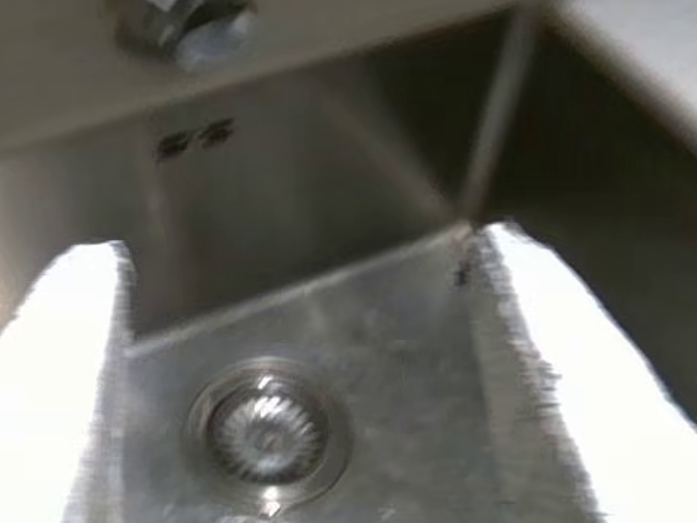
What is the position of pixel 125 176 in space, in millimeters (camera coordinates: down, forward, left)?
(-51, 565, 136)

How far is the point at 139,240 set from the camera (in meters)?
0.609

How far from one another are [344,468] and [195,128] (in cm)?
24.7

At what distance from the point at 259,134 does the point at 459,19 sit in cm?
14.6

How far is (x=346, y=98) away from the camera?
2.034 feet

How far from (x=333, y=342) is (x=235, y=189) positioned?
0.147 meters

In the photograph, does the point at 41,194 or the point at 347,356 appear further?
the point at 347,356

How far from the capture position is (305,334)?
0.703 metres

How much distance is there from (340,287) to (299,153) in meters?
0.140

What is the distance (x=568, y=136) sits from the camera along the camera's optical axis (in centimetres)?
66.7

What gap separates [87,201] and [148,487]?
0.193m

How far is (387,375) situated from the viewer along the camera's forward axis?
693 mm

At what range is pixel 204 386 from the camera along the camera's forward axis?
662 millimetres

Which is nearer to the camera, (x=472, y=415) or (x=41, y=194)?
(x=41, y=194)

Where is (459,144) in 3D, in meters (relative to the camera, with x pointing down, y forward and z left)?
(-0.083, 0.710, -0.077)

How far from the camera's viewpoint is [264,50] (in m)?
0.582

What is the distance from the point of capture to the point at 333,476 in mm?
635

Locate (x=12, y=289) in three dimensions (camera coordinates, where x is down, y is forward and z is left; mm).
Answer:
(17, 571, 210)

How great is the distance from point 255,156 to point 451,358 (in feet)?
0.712

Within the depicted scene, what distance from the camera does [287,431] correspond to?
650 mm

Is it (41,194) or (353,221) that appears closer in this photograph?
(41,194)
